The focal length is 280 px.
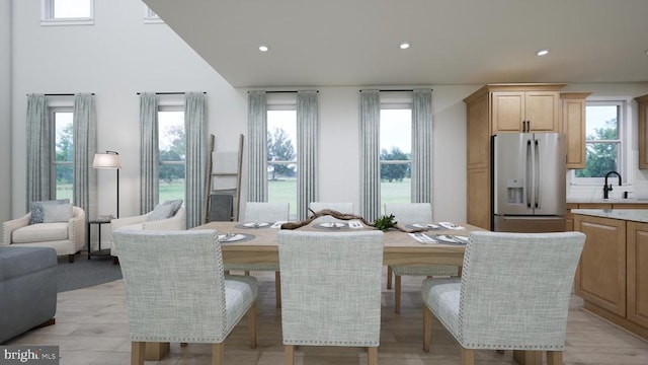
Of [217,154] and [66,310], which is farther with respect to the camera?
[217,154]

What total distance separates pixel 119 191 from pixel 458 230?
484cm

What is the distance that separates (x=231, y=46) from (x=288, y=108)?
1.48m

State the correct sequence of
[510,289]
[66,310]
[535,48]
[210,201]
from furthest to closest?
[210,201] → [535,48] → [66,310] → [510,289]

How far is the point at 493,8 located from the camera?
2312 millimetres

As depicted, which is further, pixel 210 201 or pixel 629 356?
pixel 210 201

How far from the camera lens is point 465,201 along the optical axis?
13.7 ft

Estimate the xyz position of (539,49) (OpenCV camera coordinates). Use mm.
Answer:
(2353, -1456, 3010)

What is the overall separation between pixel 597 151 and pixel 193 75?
20.6 feet

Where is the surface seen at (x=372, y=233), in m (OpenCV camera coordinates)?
(0.21, 0.22, 1.18)

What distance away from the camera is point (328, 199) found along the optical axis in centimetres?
428

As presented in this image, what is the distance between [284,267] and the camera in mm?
1227

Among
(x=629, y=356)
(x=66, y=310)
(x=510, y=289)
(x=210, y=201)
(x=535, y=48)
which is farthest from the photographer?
(x=210, y=201)

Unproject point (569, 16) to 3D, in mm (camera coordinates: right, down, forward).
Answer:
(2161, -1457, 2422)

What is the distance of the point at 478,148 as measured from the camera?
381cm

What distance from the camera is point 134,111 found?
437 cm

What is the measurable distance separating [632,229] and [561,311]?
1.37 metres

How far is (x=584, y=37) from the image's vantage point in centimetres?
276

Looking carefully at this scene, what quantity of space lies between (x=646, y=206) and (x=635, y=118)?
4.84ft

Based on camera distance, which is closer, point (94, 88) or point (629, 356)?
point (629, 356)

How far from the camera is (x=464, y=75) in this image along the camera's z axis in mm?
3773

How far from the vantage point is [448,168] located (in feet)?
13.8

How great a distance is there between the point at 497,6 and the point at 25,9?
6.69 meters
